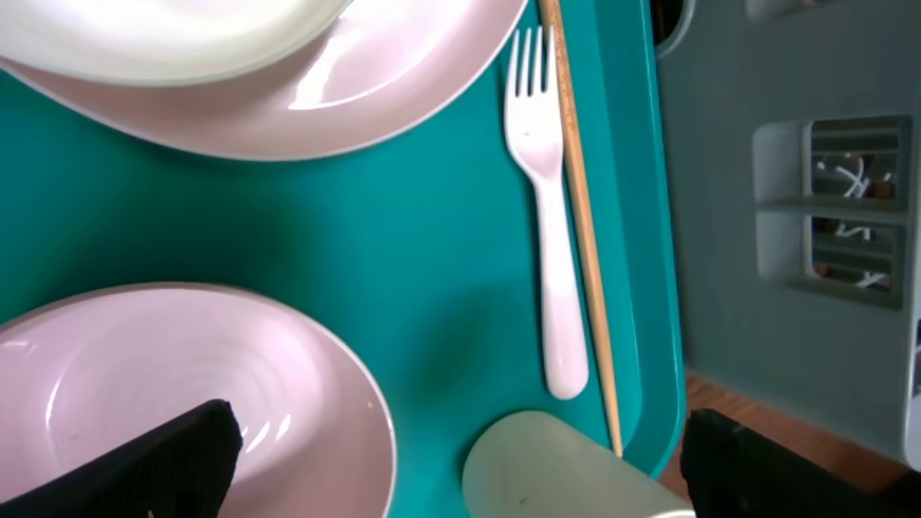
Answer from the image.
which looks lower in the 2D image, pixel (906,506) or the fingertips Pixel (906,506).
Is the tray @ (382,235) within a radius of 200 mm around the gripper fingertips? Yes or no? Yes.
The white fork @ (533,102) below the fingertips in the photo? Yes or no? No.
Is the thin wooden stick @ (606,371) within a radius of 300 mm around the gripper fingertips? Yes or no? Yes.
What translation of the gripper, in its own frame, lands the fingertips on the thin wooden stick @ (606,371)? Right: 71 mm, then down: 77 mm, then forward: 111 mm.
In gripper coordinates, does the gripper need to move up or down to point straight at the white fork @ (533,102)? Up.
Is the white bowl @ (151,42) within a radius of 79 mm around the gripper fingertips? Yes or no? No.
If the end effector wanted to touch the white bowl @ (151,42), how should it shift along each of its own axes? Left: 90 mm, then up: 70 mm, then forward: 78 mm.
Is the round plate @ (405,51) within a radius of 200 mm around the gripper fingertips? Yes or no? Yes.
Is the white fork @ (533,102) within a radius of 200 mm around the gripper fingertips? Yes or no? Yes.
